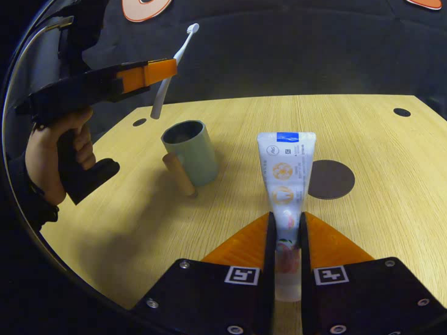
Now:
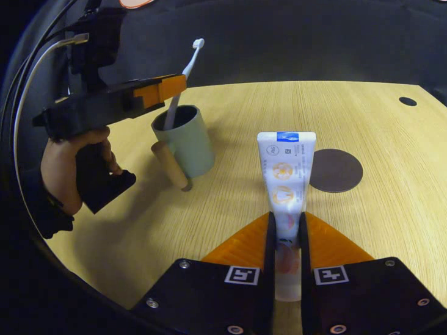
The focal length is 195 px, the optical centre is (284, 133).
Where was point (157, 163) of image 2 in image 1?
[167, 173]
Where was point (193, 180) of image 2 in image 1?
[199, 189]
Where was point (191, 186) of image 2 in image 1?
[197, 194]
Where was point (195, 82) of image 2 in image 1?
[198, 97]
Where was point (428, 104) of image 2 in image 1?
[422, 113]
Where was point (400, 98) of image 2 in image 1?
[394, 109]
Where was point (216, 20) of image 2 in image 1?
[218, 36]
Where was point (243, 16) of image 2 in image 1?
[244, 33]
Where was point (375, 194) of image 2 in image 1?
[367, 201]
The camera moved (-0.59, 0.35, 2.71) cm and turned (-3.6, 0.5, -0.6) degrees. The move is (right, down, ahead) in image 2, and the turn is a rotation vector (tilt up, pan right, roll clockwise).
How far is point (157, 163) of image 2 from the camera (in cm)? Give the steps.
Match in image 1: (167, 173)
Lens distortion: too large to triangulate
Depth: about 27.1 cm
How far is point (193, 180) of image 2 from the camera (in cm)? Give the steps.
Match in image 1: (199, 189)
Lens distortion: too large to triangulate
Depth: about 24.3 cm
